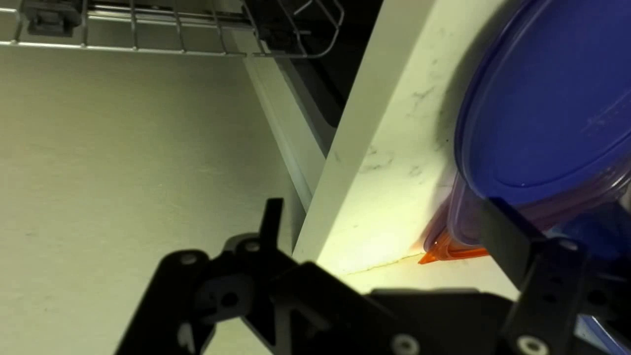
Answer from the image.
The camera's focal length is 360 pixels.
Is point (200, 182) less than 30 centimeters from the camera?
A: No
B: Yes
A
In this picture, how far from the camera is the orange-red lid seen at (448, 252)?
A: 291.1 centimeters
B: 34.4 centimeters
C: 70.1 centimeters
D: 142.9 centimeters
B
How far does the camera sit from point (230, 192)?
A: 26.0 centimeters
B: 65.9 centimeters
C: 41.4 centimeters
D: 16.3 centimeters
C
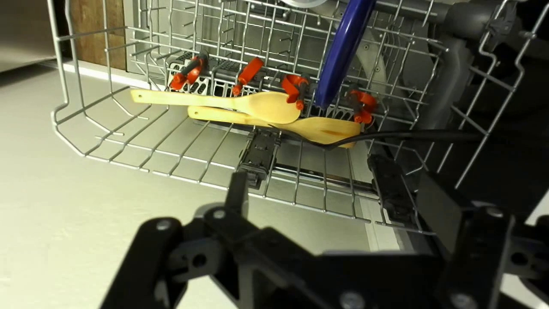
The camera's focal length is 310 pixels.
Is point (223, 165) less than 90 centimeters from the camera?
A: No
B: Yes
B
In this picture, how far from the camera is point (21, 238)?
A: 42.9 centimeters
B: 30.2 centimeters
A
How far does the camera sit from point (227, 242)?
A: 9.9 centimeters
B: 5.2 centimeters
A
